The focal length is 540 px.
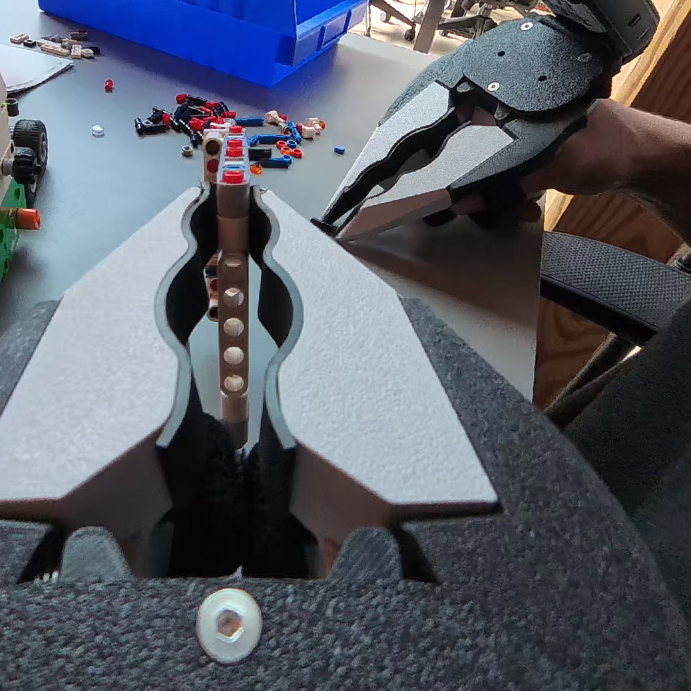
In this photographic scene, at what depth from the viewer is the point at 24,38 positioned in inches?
15.11

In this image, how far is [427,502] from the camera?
0.072 meters

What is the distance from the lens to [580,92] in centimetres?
27.2

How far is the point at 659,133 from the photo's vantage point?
33.2cm

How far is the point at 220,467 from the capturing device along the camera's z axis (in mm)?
116

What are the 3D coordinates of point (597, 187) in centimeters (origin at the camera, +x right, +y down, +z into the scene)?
(14.1, -9.8, 34.0)

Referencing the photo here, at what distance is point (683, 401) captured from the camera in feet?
0.900

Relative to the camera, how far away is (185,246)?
10.2 cm

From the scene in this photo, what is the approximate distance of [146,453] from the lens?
0.069m

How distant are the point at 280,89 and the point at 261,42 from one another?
0.146ft

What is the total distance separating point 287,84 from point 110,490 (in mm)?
460

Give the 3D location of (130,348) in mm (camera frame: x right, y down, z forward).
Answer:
(-35, 0, 82)

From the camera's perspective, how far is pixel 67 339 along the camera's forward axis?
0.266 feet

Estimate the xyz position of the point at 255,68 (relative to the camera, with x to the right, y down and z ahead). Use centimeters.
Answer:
(-7.9, -24.1, 42.4)
